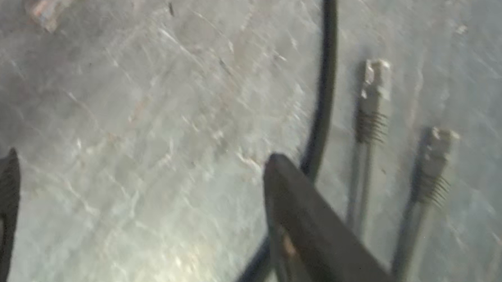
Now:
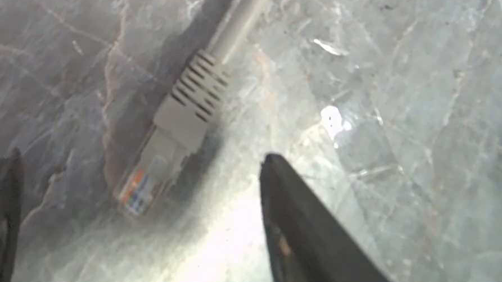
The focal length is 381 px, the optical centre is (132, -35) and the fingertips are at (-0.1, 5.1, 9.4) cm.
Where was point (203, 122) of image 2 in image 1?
out of view
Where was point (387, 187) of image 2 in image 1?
[203, 59]
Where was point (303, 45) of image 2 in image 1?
out of view
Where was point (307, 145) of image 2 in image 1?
[156, 20]
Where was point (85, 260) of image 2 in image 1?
[2, 56]
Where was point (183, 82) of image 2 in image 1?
out of view
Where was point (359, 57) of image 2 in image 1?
out of view
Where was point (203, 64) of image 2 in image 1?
out of view
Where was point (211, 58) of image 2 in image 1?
out of view
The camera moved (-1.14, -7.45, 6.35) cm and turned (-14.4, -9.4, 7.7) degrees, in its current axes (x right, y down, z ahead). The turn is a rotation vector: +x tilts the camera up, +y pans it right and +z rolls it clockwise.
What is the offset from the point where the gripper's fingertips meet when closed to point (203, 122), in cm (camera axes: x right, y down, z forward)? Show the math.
Match in image 1: out of view, so can't triangulate
Depth ≈ 9.8 cm
Right of the camera ≈ 1.8 cm
Down from the camera ≈ 3.8 cm
Offset = (right, down, depth) - fingertips = (1.8, 3.8, 9.8) - (-0.1, 5.1, 9.4) = (1.9, -1.3, 0.4) cm
Is that point where the fingertips would close? maybe
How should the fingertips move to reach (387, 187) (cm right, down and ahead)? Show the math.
Match in image 1: (203, 59)
Lens distortion: small
Corrected for the turn = (203, 59) rotated by (14.4, 9.4, -7.7) degrees = (274, -51)
Shift in y = -51 - 187 = -238 px
Pixels from centre = -51 - (-35) = -16 px
Depth = (focal length · move down - pixels from centre · move ahead) / shift = (381 · (-7.45) - (-16) · 6.35) / (-238) = (-2838.45 - (-101.6)) / (-238) = -2736.85 / (-238) = 11.5 cm
Right of the camera ≈ 7.7 cm
Down from the camera ≈ 6.3 cm
Offset = (right, down, depth) - fingertips = (7.7, 6.3, 11.5) - (-0.1, 5.1, 9.4) = (7.8, 1.2, 2.1) cm
Is that point where the fingertips would close? no
